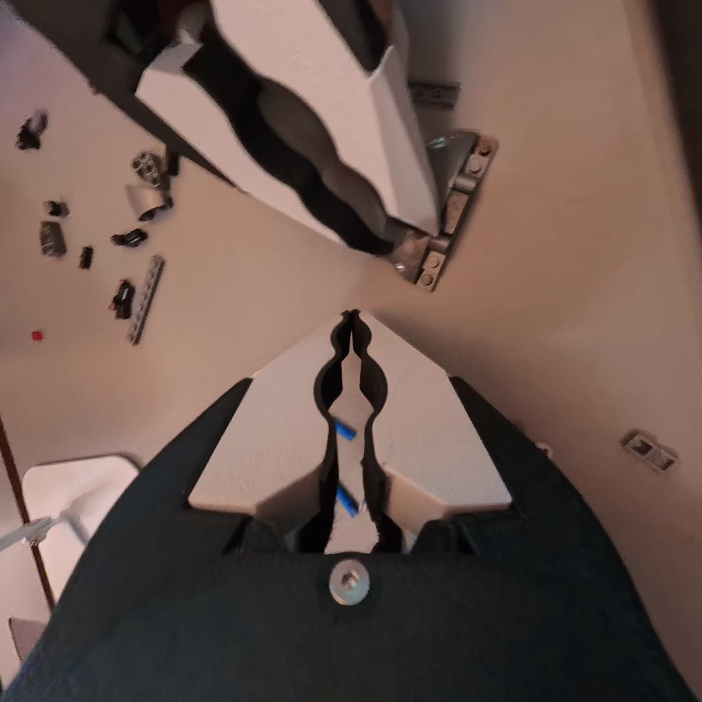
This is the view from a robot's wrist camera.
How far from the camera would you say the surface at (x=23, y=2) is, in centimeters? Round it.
9 cm
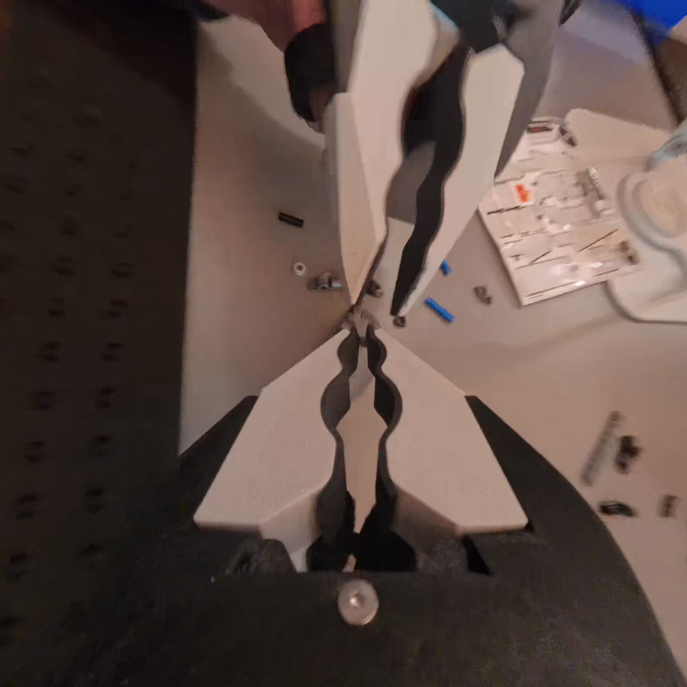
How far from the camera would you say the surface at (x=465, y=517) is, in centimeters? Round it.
6 cm
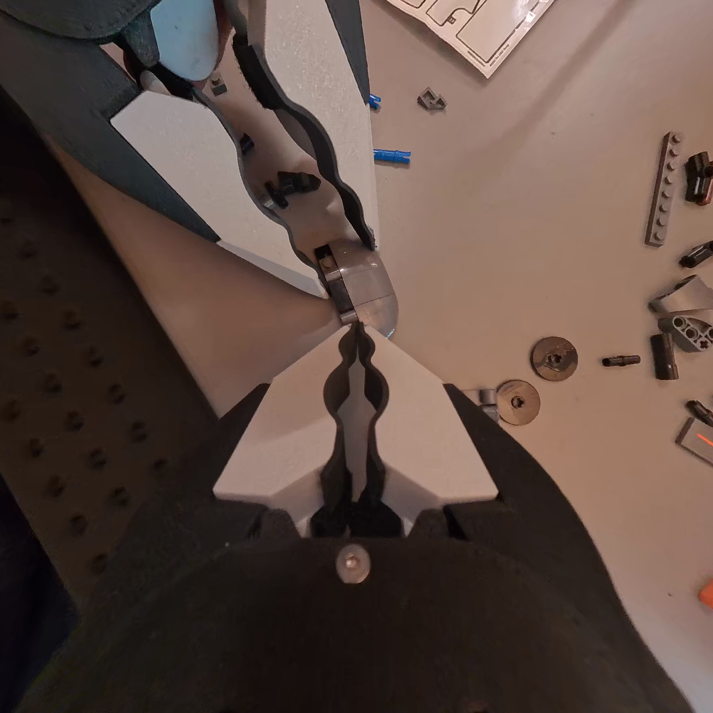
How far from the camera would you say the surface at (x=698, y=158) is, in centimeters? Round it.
16 cm
